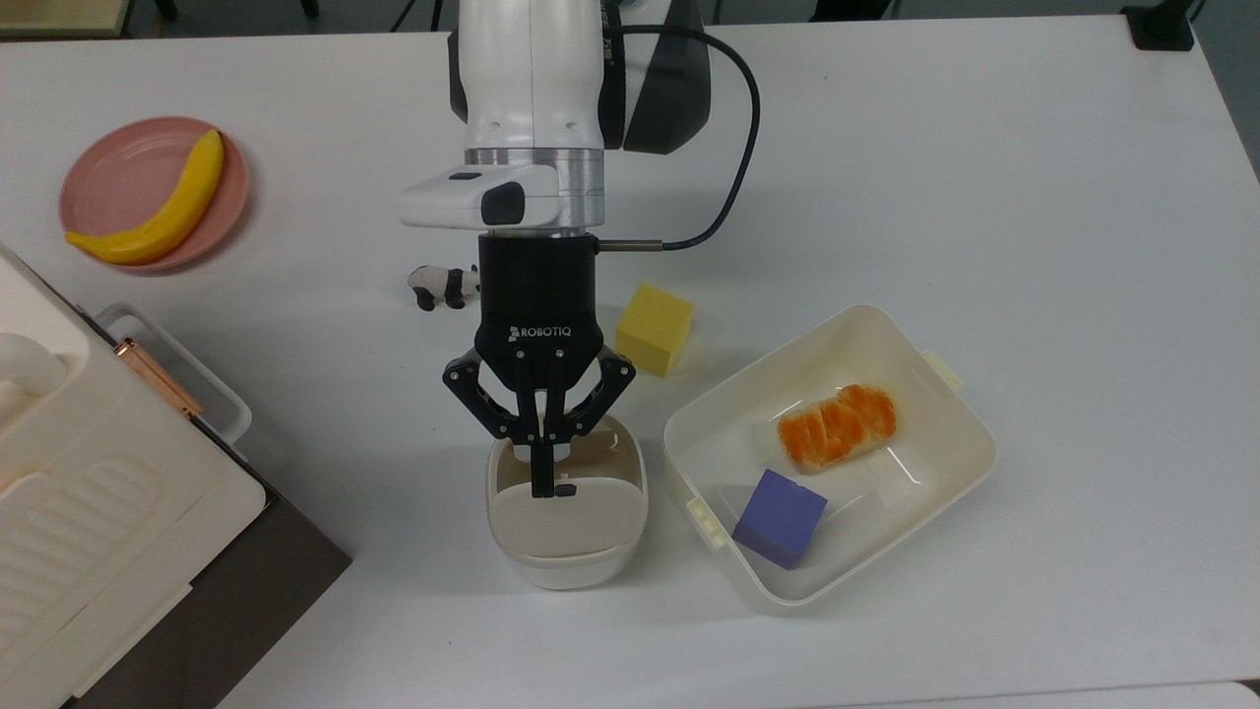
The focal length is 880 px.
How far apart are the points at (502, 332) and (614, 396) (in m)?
0.08
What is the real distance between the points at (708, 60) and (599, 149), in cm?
13.0
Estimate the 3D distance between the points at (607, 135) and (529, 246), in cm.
13.6
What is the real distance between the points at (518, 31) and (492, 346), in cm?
19.1
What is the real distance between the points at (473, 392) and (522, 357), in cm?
4.0
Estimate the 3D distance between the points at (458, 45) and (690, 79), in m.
0.16
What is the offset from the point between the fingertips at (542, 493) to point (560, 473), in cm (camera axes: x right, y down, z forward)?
1.3, -1.5, -0.8
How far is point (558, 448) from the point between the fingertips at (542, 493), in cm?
3.6
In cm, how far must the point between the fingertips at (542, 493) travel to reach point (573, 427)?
5.3
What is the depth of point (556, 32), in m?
0.50
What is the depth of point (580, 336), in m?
0.57
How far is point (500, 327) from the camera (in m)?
0.56
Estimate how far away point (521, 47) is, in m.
0.50
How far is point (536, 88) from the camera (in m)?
0.51
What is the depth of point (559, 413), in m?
0.57
